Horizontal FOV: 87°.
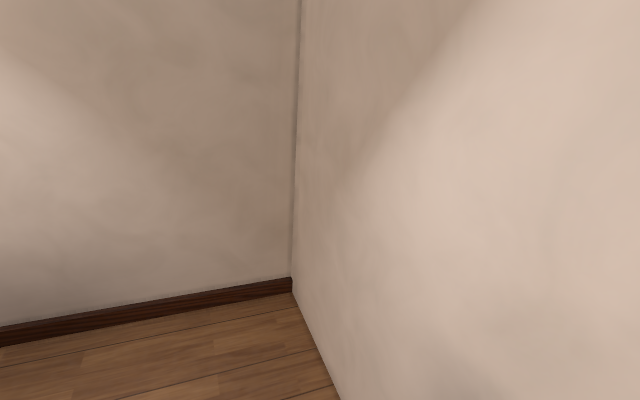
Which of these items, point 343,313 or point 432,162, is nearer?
point 432,162

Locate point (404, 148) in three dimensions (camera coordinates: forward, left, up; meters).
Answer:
(1.153, -0.288, 0.176)

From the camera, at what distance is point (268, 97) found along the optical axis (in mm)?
2112

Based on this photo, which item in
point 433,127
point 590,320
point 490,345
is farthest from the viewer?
point 433,127

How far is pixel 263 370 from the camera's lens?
2072 mm

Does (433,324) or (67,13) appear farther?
(67,13)

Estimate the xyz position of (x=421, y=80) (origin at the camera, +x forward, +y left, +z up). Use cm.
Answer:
(104.1, -31.2, 36.8)

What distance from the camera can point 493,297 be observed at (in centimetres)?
85.6

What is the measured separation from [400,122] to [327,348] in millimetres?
1503

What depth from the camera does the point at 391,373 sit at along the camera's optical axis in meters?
1.369

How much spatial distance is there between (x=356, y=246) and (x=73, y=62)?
168.1 centimetres

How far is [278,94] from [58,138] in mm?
1227

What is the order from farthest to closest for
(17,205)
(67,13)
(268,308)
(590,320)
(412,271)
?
(268,308)
(17,205)
(67,13)
(412,271)
(590,320)

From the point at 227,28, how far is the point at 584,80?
69.65 inches

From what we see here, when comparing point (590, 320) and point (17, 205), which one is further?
point (17, 205)

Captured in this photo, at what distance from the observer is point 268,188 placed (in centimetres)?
236.2

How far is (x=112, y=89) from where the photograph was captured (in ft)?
5.923

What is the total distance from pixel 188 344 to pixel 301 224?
1074 millimetres

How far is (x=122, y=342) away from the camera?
2.191 meters

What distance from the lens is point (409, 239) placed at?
3.847 ft

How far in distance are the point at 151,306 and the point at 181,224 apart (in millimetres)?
641

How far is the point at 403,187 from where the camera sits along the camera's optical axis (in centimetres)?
117.9

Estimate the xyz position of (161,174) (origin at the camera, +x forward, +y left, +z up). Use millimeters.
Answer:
(2070, 970, 156)
